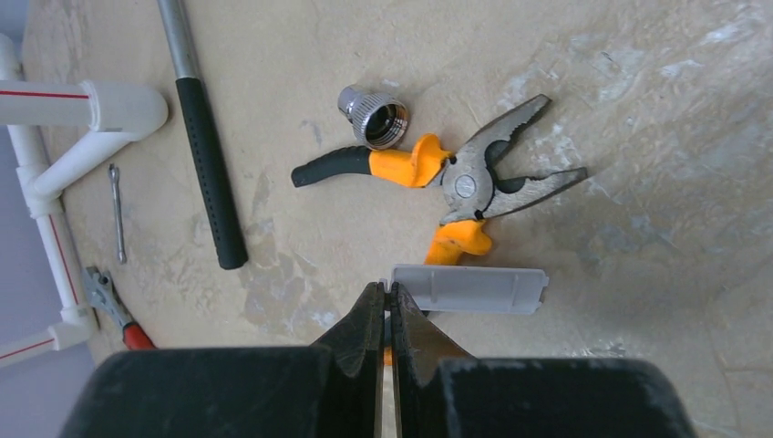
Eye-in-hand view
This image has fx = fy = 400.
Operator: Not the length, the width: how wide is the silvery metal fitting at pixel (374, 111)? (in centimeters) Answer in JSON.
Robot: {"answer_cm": 2.1}
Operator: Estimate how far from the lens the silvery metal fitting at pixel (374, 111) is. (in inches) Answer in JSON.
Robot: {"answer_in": 6.1}
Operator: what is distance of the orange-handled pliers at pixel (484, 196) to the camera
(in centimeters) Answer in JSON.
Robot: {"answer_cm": 14.5}
